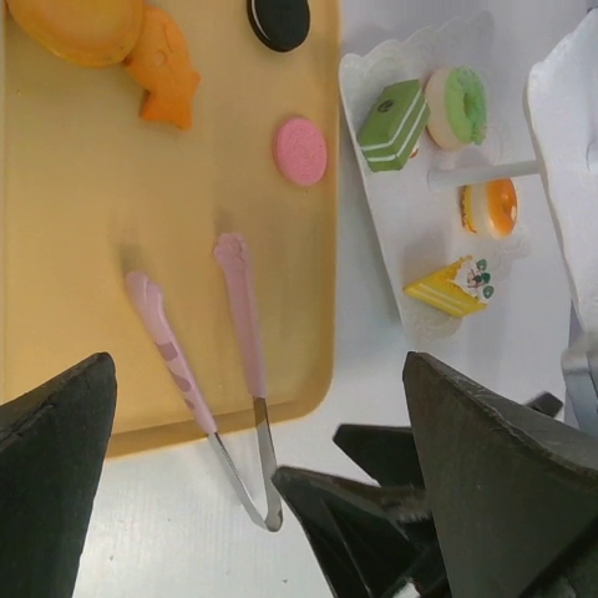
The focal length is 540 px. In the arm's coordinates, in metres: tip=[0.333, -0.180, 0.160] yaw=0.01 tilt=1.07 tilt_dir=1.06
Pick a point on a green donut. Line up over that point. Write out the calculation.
Green donut: at (462, 92)
Going straight down, the gripper lands at: (54, 334)
Error right in the image ≈ 0.329 m
Error up in the image ≈ 0.188 m
Image right, in the arm's axes = (cos(yaw), sin(yaw)) = (cos(0.01), sin(0.01)) = (1.000, 0.010)
Image up, in the arm's axes = (-sin(yaw), cos(yaw)) = (-0.010, 1.000)
Move = error right × image right + error up × image up = 0.329 × (1.000, 0.010) + 0.188 × (-0.010, 1.000) = (0.327, 0.191) m
Goal = tip + move = (0.333, -0.180) + (0.327, 0.191) = (0.660, 0.011) m
Distance to move = √(0.327² + 0.191²) = 0.379 m
Lined up to begin with (within 0.02 m)? 0.379 ≥ 0.02, so no
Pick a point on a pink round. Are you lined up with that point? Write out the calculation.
Pink round: at (300, 155)
Going straight down, the gripper lands at: (54, 334)
Error right in the image ≈ 0.161 m
Error up in the image ≈ 0.112 m
Image right, in the arm's axes = (cos(yaw), sin(yaw)) = (cos(0.01), sin(0.01)) = (1.000, 0.010)
Image up, in the arm's axes = (-sin(yaw), cos(yaw)) = (-0.010, 1.000)
Move = error right × image right + error up × image up = 0.161 × (1.000, 0.010) + 0.112 × (-0.010, 1.000) = (0.160, 0.114) m
Goal = tip + move = (0.333, -0.180) + (0.160, 0.114) = (0.493, -0.066) m
Distance to move = √(0.160² + 0.114²) = 0.196 m
Lined up (within 0.02 m)? 0.196 ≥ 0.02, so no
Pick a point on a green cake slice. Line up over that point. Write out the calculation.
Green cake slice: at (393, 127)
Going straight down, the gripper lands at: (54, 334)
Error right in the image ≈ 0.231 m
Error up in the image ≈ 0.139 m
Image right, in the arm's axes = (cos(yaw), sin(yaw)) = (cos(0.01), sin(0.01)) = (1.000, 0.010)
Image up, in the arm's axes = (-sin(yaw), cos(yaw)) = (-0.010, 1.000)
Move = error right × image right + error up × image up = 0.231 × (1.000, 0.010) + 0.139 × (-0.010, 1.000) = (0.230, 0.141) m
Goal = tip + move = (0.333, -0.180) + (0.230, 0.141) = (0.563, -0.039) m
Distance to move = √(0.230² + 0.141²) = 0.270 m
Lined up to begin with (within 0.02 m)? 0.270 ≥ 0.02, so no
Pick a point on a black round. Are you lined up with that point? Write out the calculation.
Black round: at (283, 37)
Going straight down, the gripper lands at: (54, 334)
Error right in the image ≈ 0.139 m
Error up in the image ≈ 0.182 m
Image right, in the arm's axes = (cos(yaw), sin(yaw)) = (cos(0.01), sin(0.01)) = (1.000, 0.010)
Image up, in the arm's axes = (-sin(yaw), cos(yaw)) = (-0.010, 1.000)
Move = error right × image right + error up × image up = 0.139 × (1.000, 0.010) + 0.182 × (-0.010, 1.000) = (0.137, 0.183) m
Goal = tip + move = (0.333, -0.180) + (0.137, 0.183) = (0.470, 0.003) m
Distance to move = √(0.137² + 0.183²) = 0.229 m
Lined up (within 0.02 m)? 0.229 ≥ 0.02, so no
